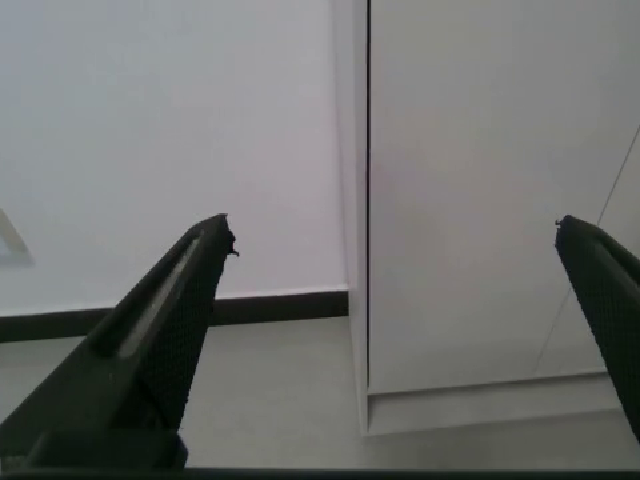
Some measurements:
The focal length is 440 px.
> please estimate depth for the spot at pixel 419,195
The spot at pixel 419,195 lies at roughly 44.5 cm from the camera.
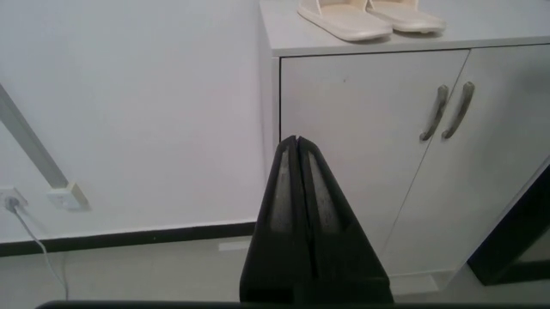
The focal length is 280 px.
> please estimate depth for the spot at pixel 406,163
The spot at pixel 406,163 lies at roughly 53.5 cm from the camera.
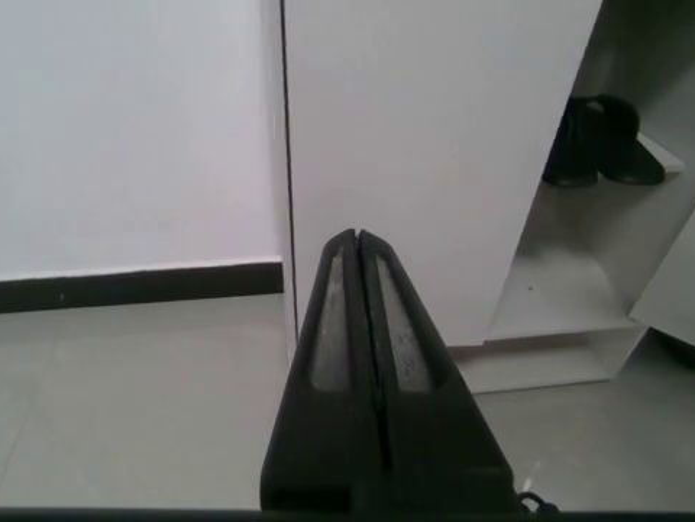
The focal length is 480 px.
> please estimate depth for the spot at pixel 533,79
The spot at pixel 533,79 lies at roughly 46.7 cm from the camera.
